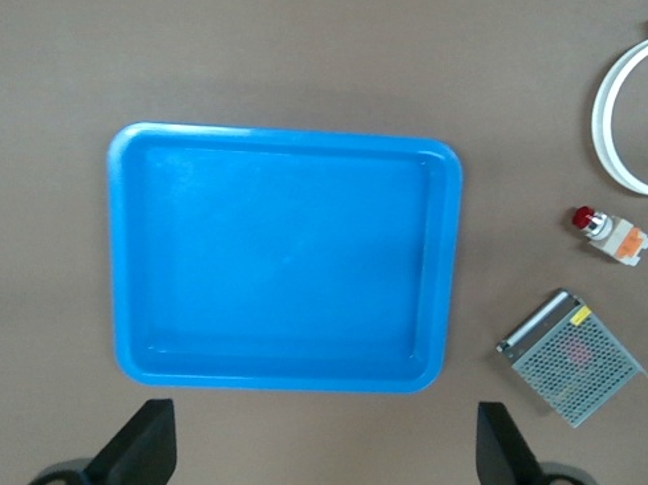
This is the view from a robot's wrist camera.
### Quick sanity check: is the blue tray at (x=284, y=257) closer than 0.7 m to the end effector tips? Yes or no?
yes

